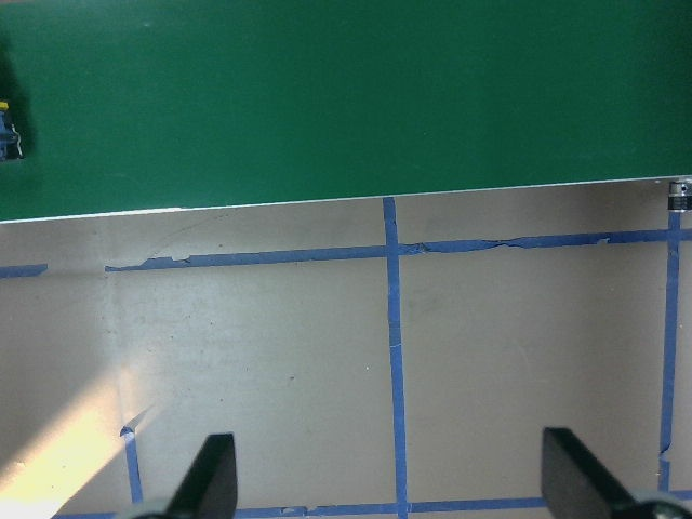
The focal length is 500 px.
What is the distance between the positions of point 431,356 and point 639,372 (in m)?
0.18

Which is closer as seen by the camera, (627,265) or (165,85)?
(165,85)

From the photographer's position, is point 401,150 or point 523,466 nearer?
point 401,150

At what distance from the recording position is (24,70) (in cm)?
34.7

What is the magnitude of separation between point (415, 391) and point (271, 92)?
27.8cm

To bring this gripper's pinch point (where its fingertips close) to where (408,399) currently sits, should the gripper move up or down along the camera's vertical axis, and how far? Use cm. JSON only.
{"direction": "down", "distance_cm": 6.7}

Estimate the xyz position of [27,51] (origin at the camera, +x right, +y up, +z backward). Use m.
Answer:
(-0.222, 0.144, -0.346)

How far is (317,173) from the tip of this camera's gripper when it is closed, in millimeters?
226

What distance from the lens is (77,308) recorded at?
445 millimetres

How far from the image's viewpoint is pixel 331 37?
13.39 inches

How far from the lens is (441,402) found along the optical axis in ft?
1.47

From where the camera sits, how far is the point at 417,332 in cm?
44.0

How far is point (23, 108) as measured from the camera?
0.35 meters

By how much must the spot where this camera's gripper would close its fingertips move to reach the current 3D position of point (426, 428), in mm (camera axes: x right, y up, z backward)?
(59, -94, -292)

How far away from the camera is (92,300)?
443 mm

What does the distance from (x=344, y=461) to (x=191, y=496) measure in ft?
1.22

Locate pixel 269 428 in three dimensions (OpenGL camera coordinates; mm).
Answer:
(-71, -153, -456)

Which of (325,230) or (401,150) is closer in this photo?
(401,150)

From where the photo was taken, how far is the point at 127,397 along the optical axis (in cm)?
45.5

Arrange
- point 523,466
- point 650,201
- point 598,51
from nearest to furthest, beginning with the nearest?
point 598,51
point 650,201
point 523,466

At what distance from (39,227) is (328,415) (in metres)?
0.30

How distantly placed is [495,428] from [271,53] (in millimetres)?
361

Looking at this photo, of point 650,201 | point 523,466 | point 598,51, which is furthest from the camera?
point 523,466

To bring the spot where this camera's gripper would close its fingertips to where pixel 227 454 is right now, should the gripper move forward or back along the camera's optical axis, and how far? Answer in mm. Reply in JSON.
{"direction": "back", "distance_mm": 24}

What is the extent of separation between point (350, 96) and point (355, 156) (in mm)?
40

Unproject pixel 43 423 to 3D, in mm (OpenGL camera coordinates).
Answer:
(-280, -151, -461)

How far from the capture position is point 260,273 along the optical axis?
17.16 inches
